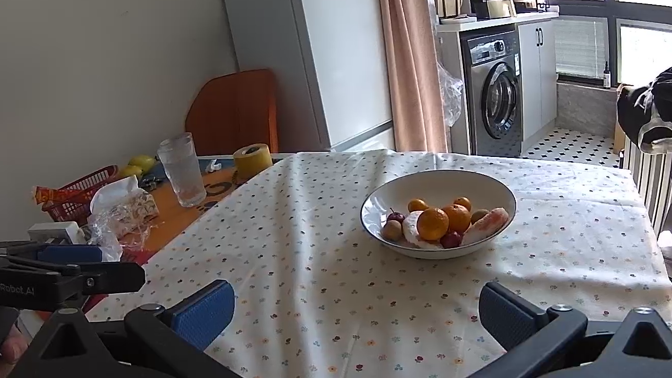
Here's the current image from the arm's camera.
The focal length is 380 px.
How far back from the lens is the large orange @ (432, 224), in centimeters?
approximately 44.2 cm
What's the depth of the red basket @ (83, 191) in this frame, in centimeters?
approximately 73.3 cm
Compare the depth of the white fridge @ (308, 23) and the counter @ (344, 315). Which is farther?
the white fridge
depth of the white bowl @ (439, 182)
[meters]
approximately 0.570 m
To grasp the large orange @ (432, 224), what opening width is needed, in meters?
approximately 0.037 m
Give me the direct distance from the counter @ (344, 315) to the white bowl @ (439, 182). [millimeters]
approximately 267 mm
